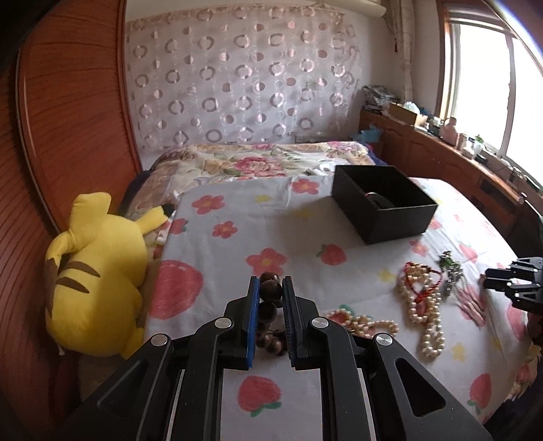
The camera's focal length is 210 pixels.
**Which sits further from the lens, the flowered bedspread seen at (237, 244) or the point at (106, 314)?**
The point at (106, 314).

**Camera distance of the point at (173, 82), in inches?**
55.2 inches.

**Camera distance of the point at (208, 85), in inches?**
59.8 inches.

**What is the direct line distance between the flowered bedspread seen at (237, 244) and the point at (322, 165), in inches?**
39.3 inches.

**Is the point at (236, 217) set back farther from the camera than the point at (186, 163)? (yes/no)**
No.

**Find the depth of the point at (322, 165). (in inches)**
44.0 inches.

